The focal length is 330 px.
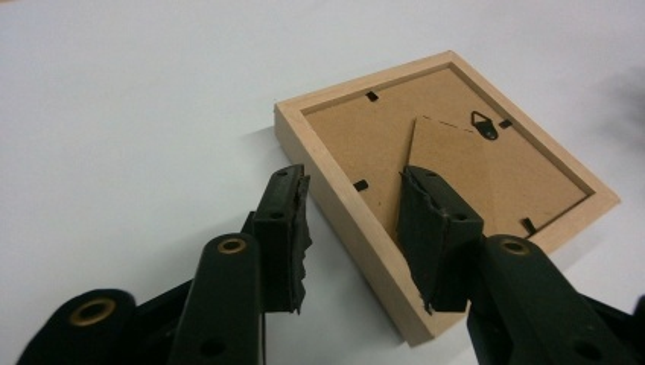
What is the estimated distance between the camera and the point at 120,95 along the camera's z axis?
0.195m

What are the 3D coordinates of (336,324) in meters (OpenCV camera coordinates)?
(0.006, 0.060, 0.139)

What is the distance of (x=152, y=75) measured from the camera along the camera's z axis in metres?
0.206

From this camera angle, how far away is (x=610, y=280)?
0.538 ft

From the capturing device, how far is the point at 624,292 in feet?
0.529

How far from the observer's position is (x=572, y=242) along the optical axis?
0.569 feet

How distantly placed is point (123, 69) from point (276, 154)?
0.117m

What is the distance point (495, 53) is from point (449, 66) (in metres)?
0.093

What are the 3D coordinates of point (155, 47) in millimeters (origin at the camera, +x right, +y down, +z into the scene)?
(-112, -91, 221)

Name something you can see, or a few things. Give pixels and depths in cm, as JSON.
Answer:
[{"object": "white tabletop", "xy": [137, 99], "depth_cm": 19.4}]

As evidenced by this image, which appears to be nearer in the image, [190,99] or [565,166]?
[565,166]

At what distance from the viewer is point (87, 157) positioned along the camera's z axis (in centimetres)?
16.9

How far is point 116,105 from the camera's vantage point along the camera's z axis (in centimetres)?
19.0

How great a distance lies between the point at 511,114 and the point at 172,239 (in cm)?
18.5

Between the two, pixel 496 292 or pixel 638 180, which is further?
pixel 638 180

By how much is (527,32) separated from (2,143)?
1.242 ft

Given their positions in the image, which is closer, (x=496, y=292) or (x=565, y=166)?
(x=496, y=292)

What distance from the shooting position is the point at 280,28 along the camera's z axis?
0.248 metres
